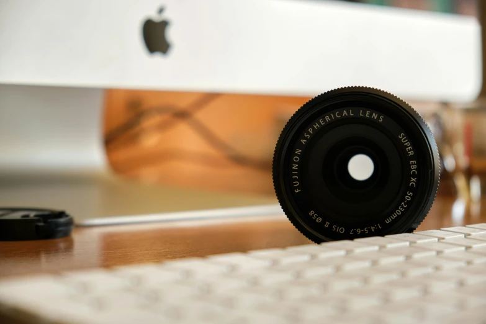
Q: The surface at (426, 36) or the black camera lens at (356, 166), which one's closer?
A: the black camera lens at (356, 166)
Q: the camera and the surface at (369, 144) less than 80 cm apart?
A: yes
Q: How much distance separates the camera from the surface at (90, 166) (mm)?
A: 571 mm
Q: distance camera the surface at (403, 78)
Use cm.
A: 56.2 cm
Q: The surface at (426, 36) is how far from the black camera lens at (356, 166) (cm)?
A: 21.4 cm
